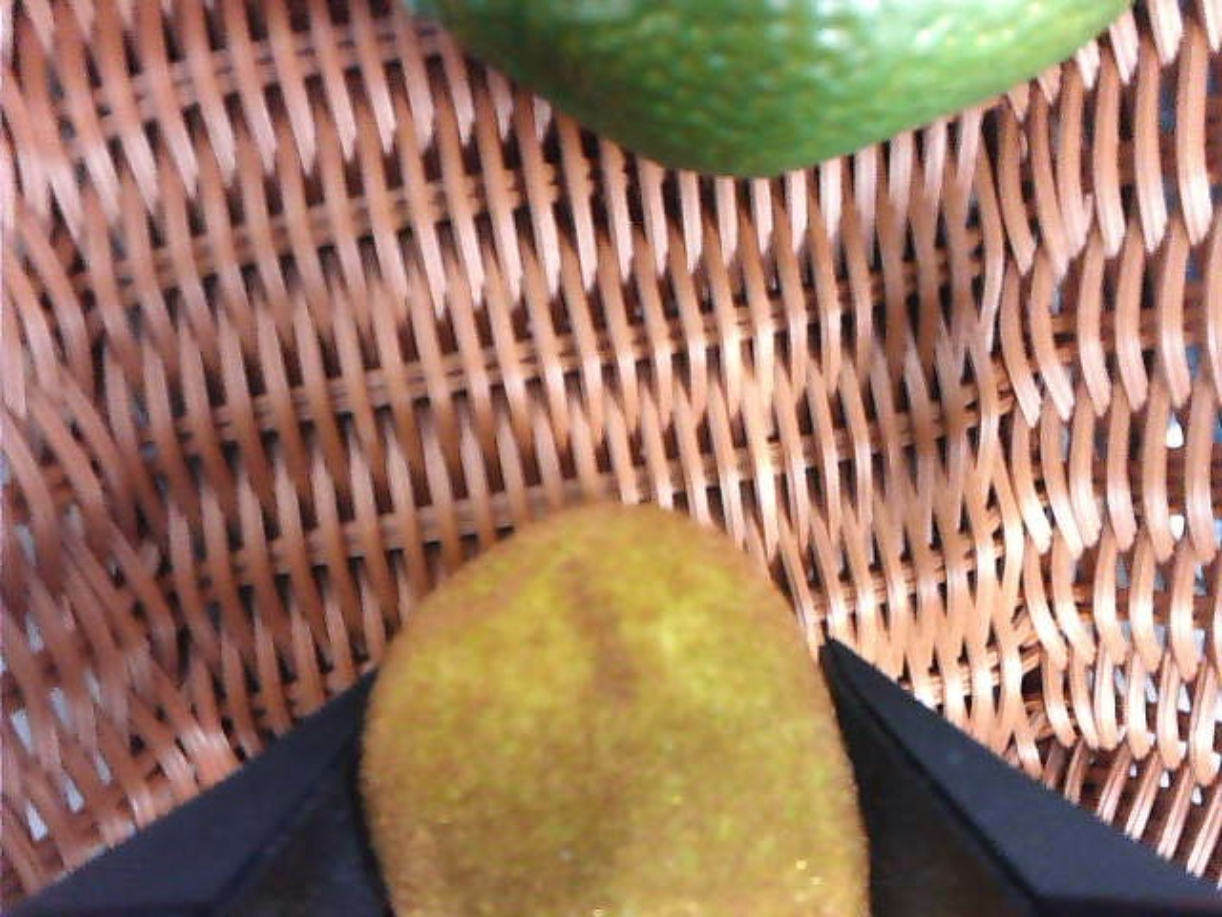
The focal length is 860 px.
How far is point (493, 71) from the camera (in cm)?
11.8
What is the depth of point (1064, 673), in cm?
14.2
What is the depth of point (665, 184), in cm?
12.5
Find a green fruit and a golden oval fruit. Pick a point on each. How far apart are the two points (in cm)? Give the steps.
Green fruit: at (766, 67), depth ≈ 8.4 cm
Golden oval fruit: at (611, 738), depth ≈ 8.3 cm
Offset across the image ≈ 6.6 cm
Depth offset = 8.4 - 8.3 = 0.1 cm
Distance = √(offset across the image² + depth offset²) = √(6.6² + 0.1²) = 6.6 cm
